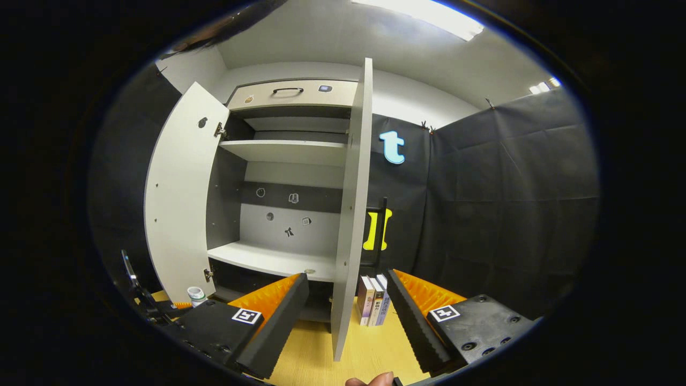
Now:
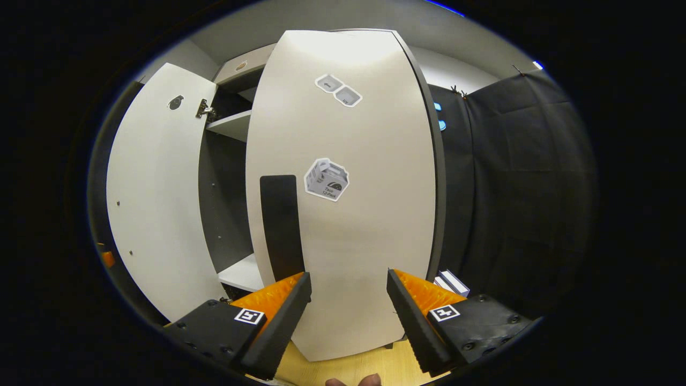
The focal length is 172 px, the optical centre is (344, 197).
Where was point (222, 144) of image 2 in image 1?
[226, 157]
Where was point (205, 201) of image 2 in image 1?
[210, 196]
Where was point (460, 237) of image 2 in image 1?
[407, 255]
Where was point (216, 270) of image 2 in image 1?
[207, 248]
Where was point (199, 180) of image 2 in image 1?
[209, 181]
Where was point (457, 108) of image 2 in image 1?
[421, 143]
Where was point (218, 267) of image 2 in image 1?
[209, 246]
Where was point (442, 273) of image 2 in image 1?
[377, 276]
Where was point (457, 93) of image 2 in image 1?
[426, 128]
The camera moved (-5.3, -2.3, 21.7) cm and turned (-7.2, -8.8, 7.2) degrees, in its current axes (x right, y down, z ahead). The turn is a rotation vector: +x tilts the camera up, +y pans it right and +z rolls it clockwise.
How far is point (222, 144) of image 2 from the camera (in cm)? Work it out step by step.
Match in image 1: (226, 157)
Lens distortion: too large to triangulate
Depth by eye ≈ 38.1 cm
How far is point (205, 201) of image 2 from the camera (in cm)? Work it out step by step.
Match in image 1: (210, 196)
Lens distortion: too large to triangulate
Depth by eye ≈ 32.5 cm
